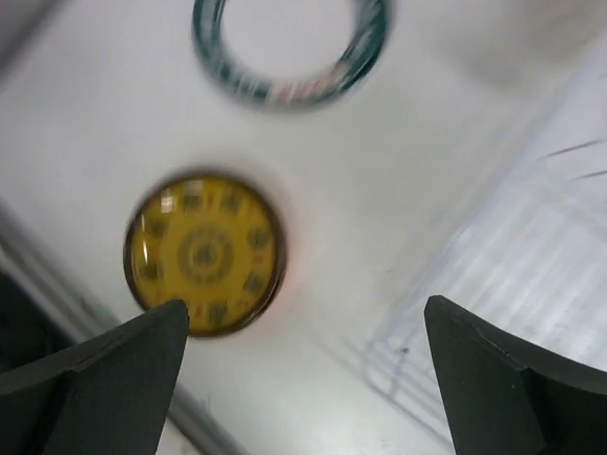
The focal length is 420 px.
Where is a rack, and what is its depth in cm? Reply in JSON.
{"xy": [570, 238], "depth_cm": 35.2}
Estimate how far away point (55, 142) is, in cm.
43.3
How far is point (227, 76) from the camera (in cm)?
39.9
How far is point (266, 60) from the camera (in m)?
0.389
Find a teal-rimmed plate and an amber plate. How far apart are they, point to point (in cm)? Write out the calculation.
Teal-rimmed plate: pixel (298, 94), depth: about 38.7 cm
Amber plate: pixel (205, 254), depth: about 38.3 cm
Gap across the image: about 17.3 cm
Depth gap = 38.7 - 38.3 = 0.4 cm
Straight-line distance = sqrt(gap across the image^2 + depth gap^2) = sqrt(17.3^2 + 0.4^2) = 17.3 cm
